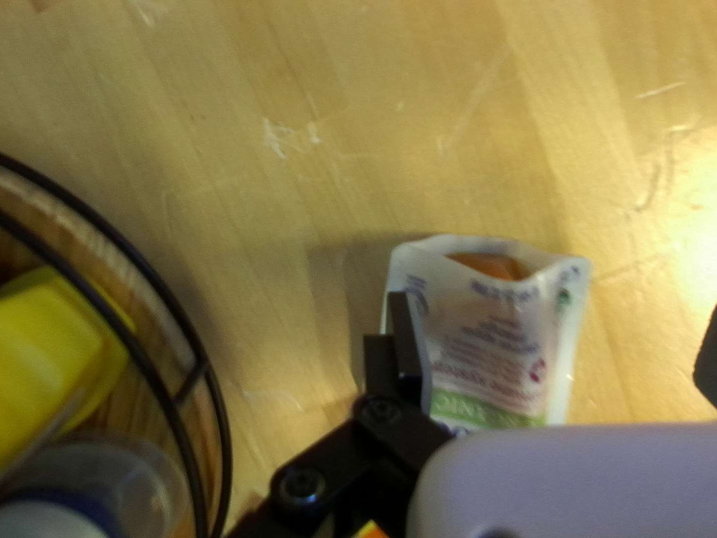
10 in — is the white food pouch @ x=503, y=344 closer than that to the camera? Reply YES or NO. YES
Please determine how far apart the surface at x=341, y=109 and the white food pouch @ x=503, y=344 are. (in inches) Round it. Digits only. 4
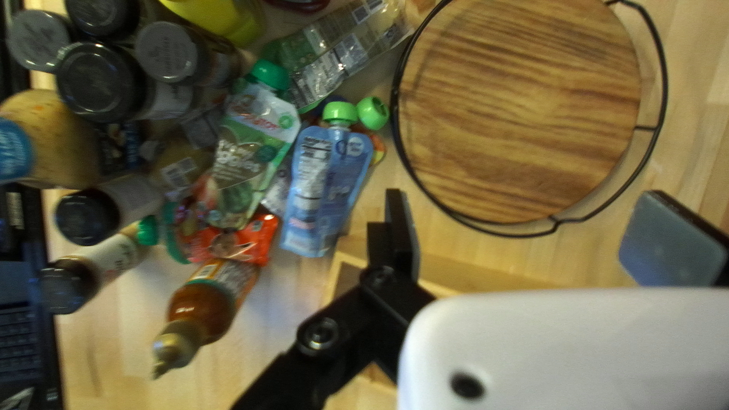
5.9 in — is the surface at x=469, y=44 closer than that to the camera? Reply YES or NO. NO
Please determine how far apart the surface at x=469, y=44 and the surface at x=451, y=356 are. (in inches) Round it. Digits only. 14
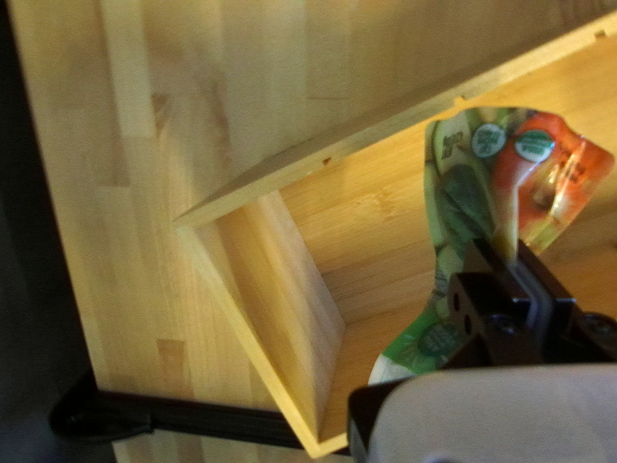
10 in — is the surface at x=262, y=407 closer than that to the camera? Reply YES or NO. NO
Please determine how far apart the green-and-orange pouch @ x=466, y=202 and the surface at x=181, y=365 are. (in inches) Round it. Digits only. 13
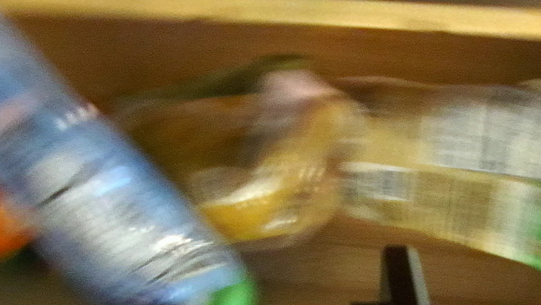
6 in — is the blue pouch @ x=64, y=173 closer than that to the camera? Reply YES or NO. NO
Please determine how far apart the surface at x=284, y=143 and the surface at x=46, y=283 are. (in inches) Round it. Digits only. 6
